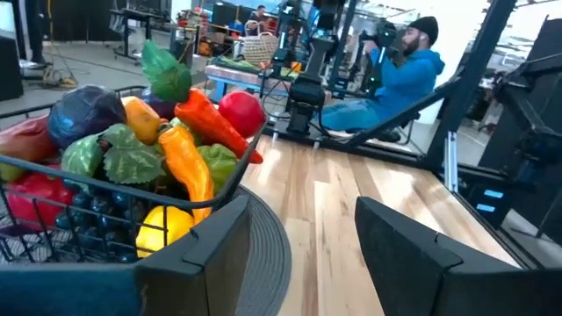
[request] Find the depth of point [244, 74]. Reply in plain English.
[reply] Along the camera's viewing axis, point [244, 74] is 1735 millimetres out.
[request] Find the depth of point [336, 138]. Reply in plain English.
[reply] Along the camera's viewing axis, point [336, 138] is 748 millimetres out.
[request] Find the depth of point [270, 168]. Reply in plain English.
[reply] Along the camera's viewing axis, point [270, 168] is 556 millimetres out.
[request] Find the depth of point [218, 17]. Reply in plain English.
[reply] Along the camera's viewing axis, point [218, 17] is 3853 millimetres out.
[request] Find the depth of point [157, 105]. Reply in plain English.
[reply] Along the camera's viewing axis, point [157, 105] is 348 millimetres out.
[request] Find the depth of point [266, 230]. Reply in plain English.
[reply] Along the camera's viewing axis, point [266, 230] is 374 millimetres out.
